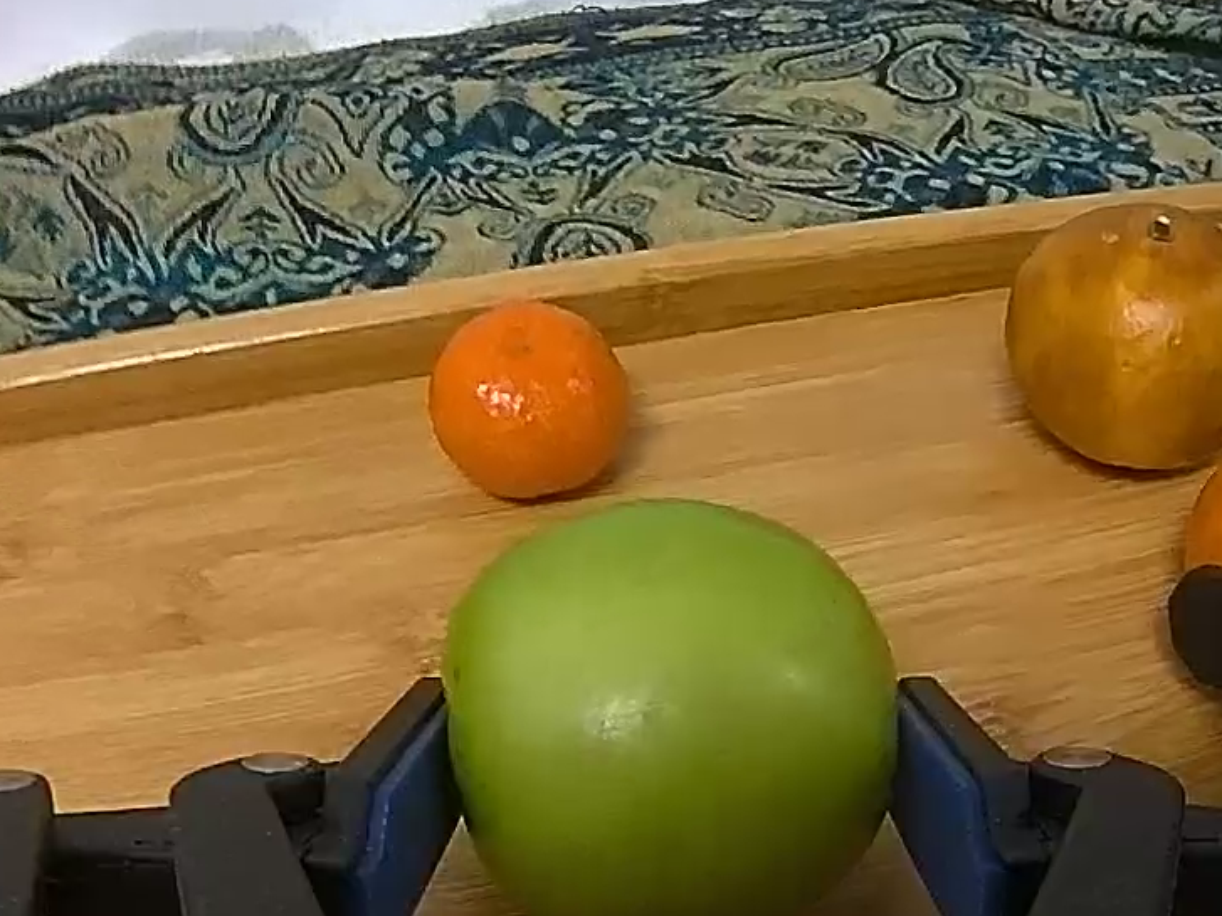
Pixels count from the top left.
1. If the image were rotated by four quarter turns, would the wooden tray located at <51, 552> sit on the right or left?
left
2. Working right-to-left across the frame, which of the green apple and the large brownish orange located at <1140, 338> gets handled last, the large brownish orange located at <1140, 338> or the green apple?
the green apple
3. If y grows downward from the top of the photo, does the large brownish orange located at <1140, 338> have a smaller y than the green apple?
yes
4. If this photo were cropped to just its left half, would most of the large brownish orange located at <1140, 338> survive the crop?
no
5. A list sorted from nearest to farthest from the camera puts the green apple before the small mandarin located at <530, 397>. Is that order correct or wrong?
correct
6. A rangefinder aimed at the green apple accidentally measured the small mandarin located at <530, 397> instead. Is the resulting reading for the green apple too low or too high?
too high
